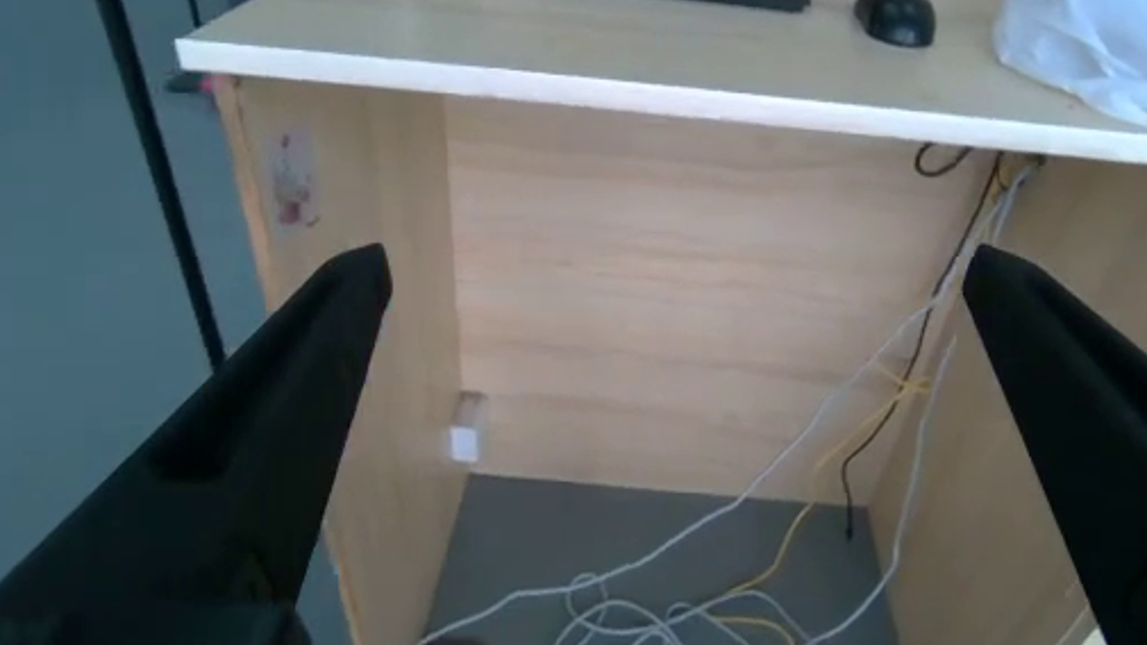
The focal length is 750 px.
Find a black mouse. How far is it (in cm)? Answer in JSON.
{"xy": [893, 10], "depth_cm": 55.7}
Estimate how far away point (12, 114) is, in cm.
211.0
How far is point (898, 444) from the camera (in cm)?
124.0
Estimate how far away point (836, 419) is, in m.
1.234
